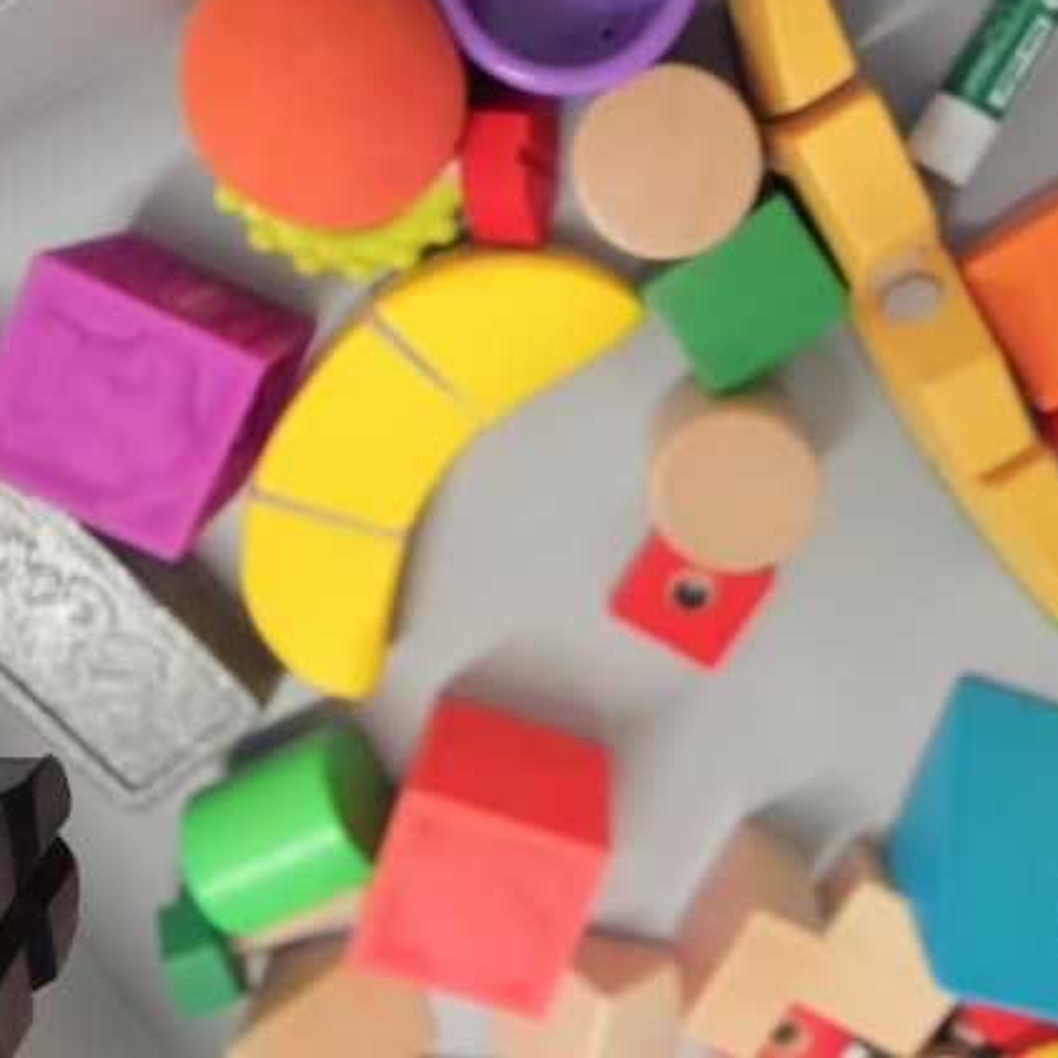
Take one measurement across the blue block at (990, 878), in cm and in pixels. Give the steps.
Physical size ≈ 8.6 cm
Edges: (985, 1002), (1000, 686)
Size in pixels = √((1000 - 985)² + (1002 - 686)²) = 316 px
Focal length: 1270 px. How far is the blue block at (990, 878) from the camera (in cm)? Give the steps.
Depth = focal length × physical size / size in pixels = 1270 × 8.6 / 316 = 34.6 cm
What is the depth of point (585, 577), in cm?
36.1
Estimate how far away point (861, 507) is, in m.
0.355
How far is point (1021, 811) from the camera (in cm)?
35.3
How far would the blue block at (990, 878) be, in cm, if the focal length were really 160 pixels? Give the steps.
Depth = focal length × physical size / size in pixels = 160 × 8.6 / 316 = 4.4 cm
